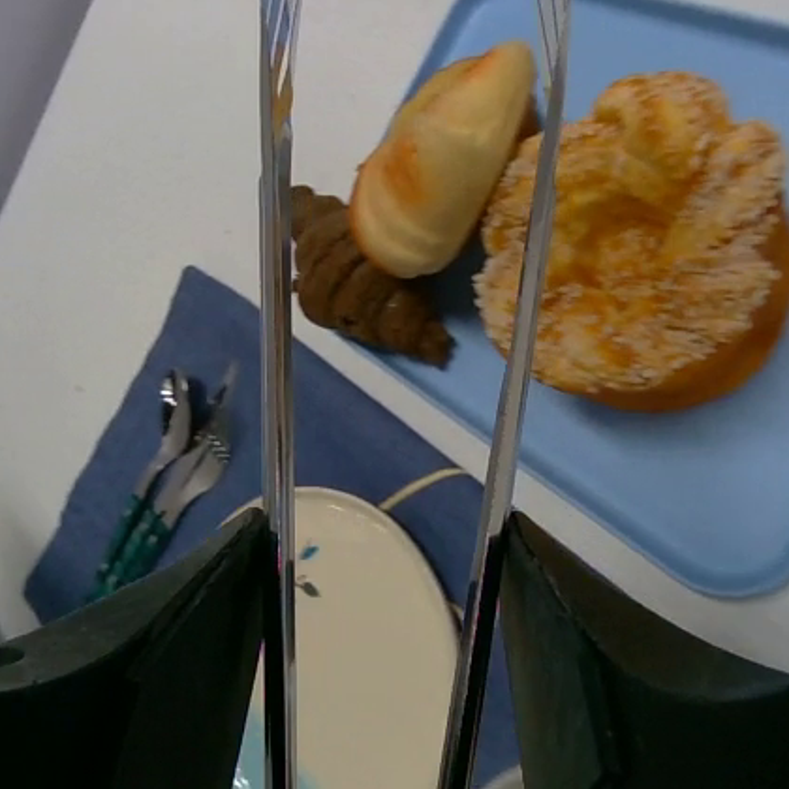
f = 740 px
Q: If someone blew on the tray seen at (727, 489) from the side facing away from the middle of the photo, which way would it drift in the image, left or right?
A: Left
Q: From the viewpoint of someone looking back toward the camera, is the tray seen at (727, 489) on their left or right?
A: Left
